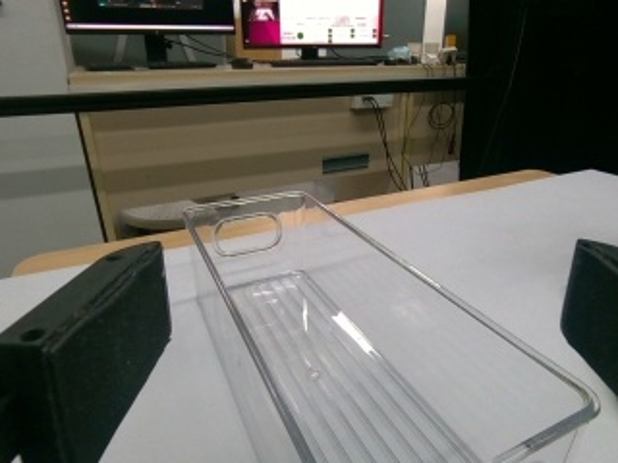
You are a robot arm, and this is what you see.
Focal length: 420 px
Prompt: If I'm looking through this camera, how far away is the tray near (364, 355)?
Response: The distance between the lens and the tray near (364, 355) is 265 millimeters.

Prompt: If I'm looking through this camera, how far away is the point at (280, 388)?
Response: The distance between the lens and the point at (280, 388) is 243 millimeters.

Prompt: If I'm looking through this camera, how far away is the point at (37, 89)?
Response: The distance between the lens and the point at (37, 89) is 1138 millimeters.

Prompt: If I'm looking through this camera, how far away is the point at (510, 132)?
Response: The distance between the lens and the point at (510, 132) is 1475 millimeters.

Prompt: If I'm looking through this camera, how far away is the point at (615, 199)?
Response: The distance between the lens and the point at (615, 199) is 530 millimeters.

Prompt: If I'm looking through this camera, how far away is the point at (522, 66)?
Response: The distance between the lens and the point at (522, 66) is 1374 millimeters.

